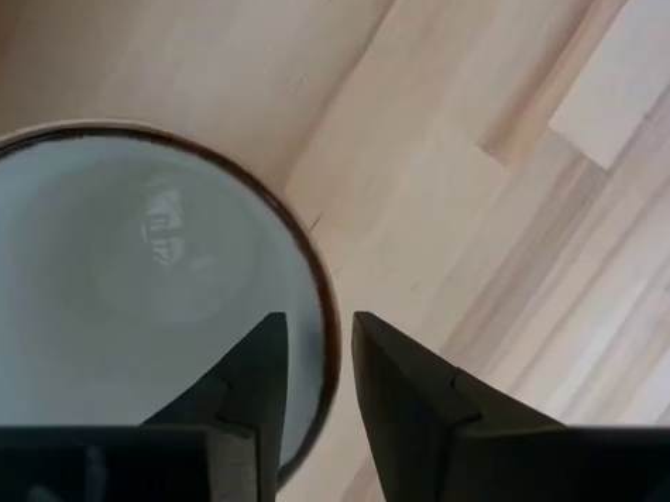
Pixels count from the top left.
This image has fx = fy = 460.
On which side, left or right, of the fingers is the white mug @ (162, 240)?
left
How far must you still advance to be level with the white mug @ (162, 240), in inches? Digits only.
3.0
